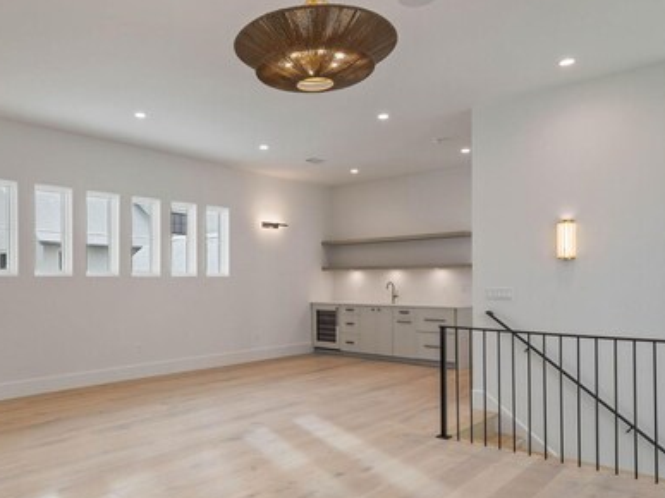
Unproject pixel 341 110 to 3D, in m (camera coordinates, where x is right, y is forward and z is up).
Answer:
(0.07, 5.95, 1.53)

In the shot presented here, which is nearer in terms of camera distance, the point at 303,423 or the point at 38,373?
the point at 303,423

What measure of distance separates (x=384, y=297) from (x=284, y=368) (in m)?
2.66

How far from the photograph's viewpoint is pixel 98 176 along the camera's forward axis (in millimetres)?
6779

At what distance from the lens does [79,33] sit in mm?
3938

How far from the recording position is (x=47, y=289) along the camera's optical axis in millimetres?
6117

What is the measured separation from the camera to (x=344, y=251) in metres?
10.5

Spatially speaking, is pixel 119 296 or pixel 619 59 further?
pixel 119 296

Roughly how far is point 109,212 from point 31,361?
2264 millimetres

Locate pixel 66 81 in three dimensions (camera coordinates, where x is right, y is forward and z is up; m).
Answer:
(-2.56, 4.83, 1.59)

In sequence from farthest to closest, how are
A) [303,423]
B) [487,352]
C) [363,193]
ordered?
[363,193]
[487,352]
[303,423]

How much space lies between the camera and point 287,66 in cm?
266

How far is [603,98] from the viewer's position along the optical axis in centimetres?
529

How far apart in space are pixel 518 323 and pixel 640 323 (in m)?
1.06

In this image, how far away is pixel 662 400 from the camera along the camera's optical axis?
4808mm

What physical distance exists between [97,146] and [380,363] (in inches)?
220

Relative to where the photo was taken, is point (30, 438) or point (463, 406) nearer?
point (30, 438)

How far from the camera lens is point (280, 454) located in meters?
3.96

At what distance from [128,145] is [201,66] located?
305cm

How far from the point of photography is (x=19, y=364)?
18.9ft

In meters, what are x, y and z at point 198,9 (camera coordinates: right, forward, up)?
(-0.96, 3.70, 1.68)

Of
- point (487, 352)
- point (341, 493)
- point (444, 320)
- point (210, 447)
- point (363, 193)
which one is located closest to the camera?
point (341, 493)

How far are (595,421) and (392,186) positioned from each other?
19.5ft
